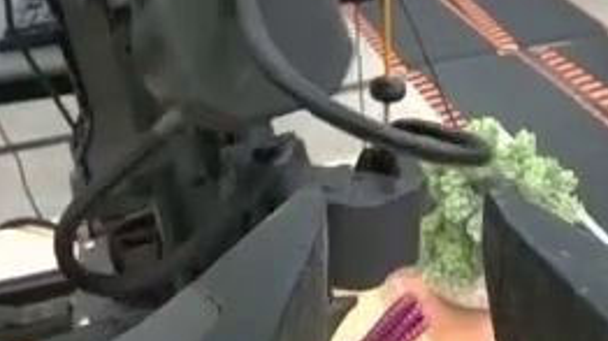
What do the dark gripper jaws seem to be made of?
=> They seem to be made of dark plastic.
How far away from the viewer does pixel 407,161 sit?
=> 295 millimeters.
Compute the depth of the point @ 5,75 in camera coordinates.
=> 1000 millimeters.
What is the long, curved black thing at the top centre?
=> A black cable or hose
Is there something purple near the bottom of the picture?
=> Yes, there is.
